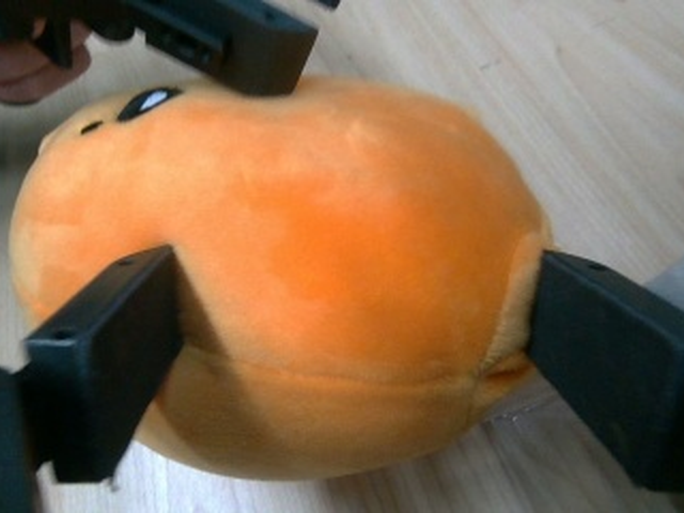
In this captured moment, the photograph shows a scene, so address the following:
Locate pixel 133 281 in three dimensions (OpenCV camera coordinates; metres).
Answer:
(-0.031, 0.004, 0.068)

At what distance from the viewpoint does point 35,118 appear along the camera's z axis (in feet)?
0.831

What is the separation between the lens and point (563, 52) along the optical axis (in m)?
0.244

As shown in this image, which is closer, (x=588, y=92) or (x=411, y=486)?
(x=411, y=486)

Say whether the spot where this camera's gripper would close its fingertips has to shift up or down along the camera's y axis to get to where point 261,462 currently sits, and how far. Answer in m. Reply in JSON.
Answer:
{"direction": "down", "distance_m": 0.038}

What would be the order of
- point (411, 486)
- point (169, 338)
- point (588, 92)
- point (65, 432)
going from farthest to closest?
point (588, 92) > point (411, 486) > point (169, 338) > point (65, 432)

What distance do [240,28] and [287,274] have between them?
6.0 centimetres

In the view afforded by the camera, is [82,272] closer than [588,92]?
Yes

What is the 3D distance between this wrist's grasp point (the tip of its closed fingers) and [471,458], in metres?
0.086

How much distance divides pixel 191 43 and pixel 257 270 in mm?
62

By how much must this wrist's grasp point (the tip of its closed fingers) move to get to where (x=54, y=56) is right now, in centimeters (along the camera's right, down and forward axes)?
(-8.4, -6.5, 1.7)

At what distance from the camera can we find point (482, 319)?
9.0 cm

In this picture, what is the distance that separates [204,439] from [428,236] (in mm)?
56

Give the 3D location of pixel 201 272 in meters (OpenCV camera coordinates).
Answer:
(-0.024, 0.003, 0.077)

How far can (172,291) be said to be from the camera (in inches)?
3.05

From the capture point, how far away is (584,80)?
0.234 metres

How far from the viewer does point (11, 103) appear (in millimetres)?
173

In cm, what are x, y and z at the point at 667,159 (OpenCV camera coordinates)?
(13.8, -4.2, 20.9)

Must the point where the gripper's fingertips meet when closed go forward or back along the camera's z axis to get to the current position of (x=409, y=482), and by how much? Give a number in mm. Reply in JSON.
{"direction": "forward", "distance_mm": 42}

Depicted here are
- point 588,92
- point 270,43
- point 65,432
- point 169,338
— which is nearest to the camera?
point 65,432

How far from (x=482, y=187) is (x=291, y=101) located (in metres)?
0.048

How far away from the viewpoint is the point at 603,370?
0.077 m

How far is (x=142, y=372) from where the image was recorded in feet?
0.223

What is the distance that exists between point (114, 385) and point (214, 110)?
6.2 centimetres

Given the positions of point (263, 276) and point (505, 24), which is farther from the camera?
point (505, 24)

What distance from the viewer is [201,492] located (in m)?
0.154

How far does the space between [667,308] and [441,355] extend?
3.7 centimetres
